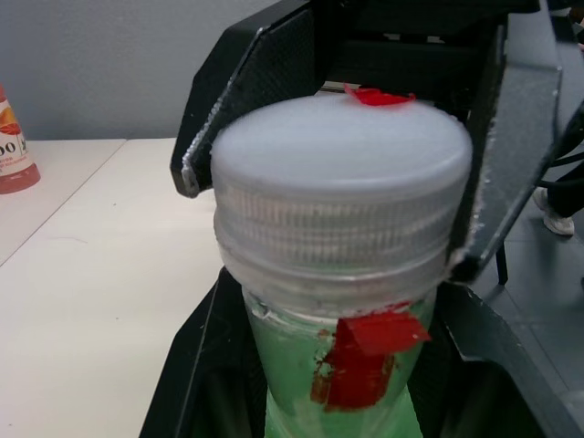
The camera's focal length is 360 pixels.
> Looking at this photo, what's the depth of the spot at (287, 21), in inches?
Estimated at 2.8 in.
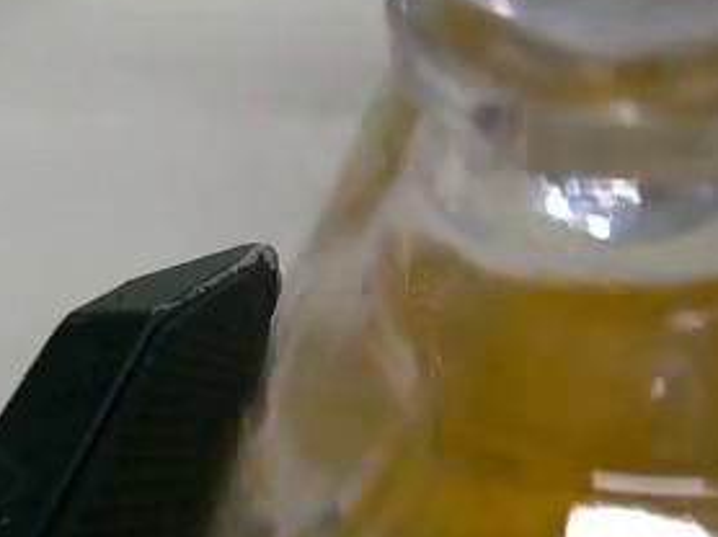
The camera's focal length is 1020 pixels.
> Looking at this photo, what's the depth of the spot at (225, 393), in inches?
Estimated at 3.5 in.
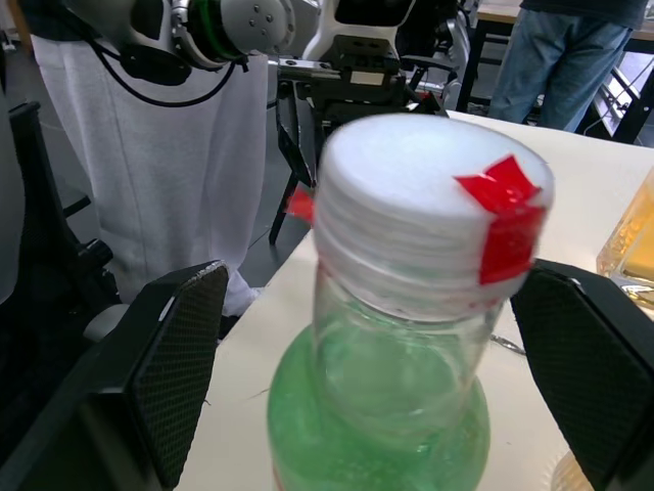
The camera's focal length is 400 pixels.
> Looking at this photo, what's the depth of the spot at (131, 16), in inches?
Estimated at 11.2 in.
